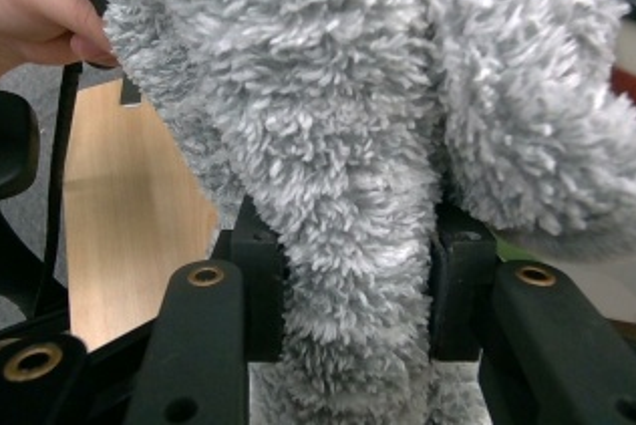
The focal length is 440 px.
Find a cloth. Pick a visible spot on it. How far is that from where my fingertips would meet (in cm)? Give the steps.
Where the fingertips would meet: at (343, 208), depth ~ 11.2 cm
Cloth: at (357, 71), depth ~ 7.0 cm
Ahead = object depth - fingertip depth = 7.0 - 11.2 = -4.2 cm
Right of the fingertips ~ -0.1 cm
Down from the fingertips ~ -2.4 cm
Total distance = sqrt(ahead**2 + right**2 + down**2) = sqrt((-4.2)**2 + (-0.1)**2 + (-2.4)**2) = 4.8 cm
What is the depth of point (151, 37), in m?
0.083
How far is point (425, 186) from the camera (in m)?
0.080
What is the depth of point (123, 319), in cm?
34.1
